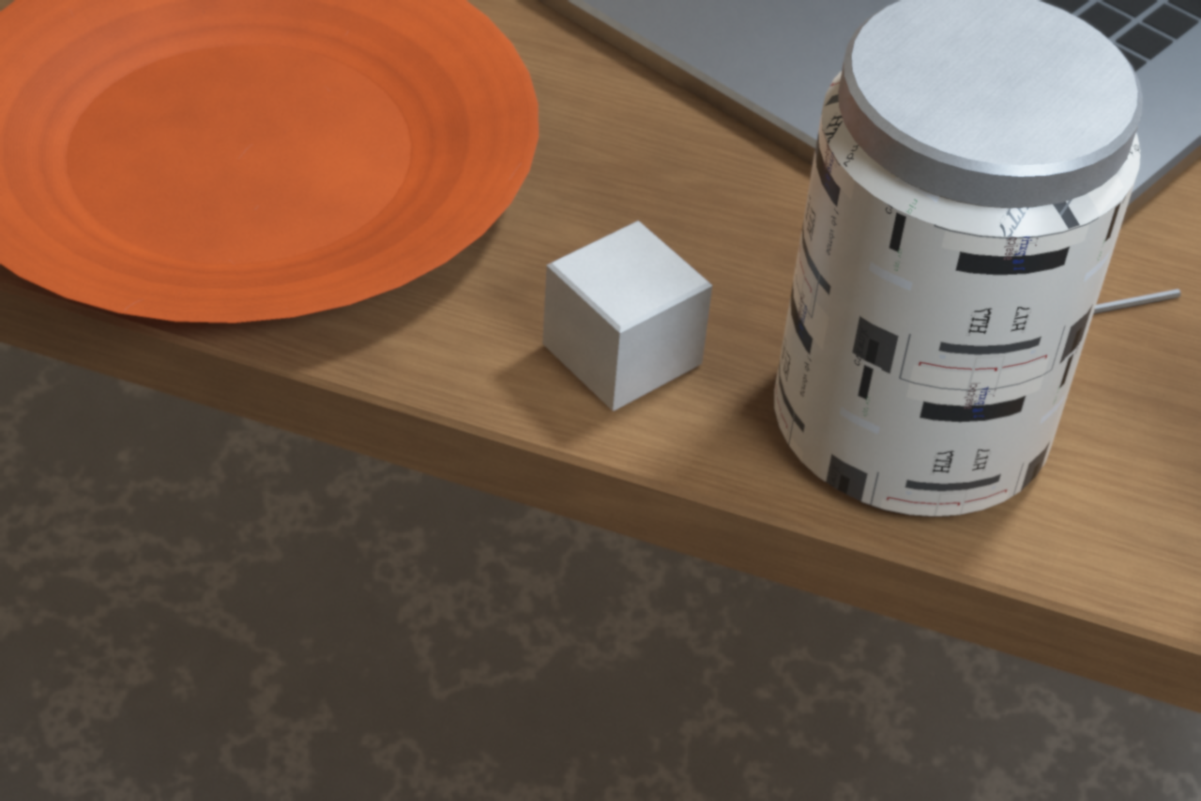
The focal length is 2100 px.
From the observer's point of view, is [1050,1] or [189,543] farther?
[189,543]

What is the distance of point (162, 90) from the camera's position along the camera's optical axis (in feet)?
2.520

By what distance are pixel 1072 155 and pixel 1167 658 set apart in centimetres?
16.6

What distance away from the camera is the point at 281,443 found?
1.858 m

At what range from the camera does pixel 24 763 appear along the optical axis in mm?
1614

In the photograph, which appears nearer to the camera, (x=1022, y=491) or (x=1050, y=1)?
(x=1022, y=491)

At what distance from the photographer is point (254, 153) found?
2.450ft

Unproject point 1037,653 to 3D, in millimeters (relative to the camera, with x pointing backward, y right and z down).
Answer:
(-647, 135, 78)

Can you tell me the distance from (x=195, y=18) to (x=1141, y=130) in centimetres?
35.5

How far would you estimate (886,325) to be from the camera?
0.595 meters

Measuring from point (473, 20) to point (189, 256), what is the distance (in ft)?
0.494

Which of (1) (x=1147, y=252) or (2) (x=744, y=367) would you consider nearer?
(2) (x=744, y=367)

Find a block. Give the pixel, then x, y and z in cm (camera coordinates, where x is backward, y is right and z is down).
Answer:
[626,314], at (-65.2, 0.8, -2.7)

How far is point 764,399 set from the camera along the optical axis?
683 millimetres

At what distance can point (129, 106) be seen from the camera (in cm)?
76.1

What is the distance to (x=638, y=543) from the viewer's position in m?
1.801

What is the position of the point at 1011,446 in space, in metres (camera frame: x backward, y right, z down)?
(-0.629, 0.123, 0.014)

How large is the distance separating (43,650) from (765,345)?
44.49 inches
